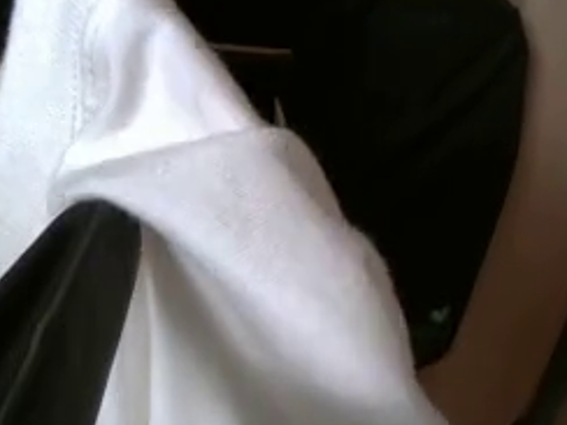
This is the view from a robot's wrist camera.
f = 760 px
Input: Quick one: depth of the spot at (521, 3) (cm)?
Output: About 64.5 cm from the camera.
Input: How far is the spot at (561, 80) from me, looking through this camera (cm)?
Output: I'd say 65.3 cm.
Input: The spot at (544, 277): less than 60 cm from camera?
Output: No
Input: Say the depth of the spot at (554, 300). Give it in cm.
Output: About 77.0 cm from the camera.
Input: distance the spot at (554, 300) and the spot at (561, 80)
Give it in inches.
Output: About 9.7 in, straight-line.
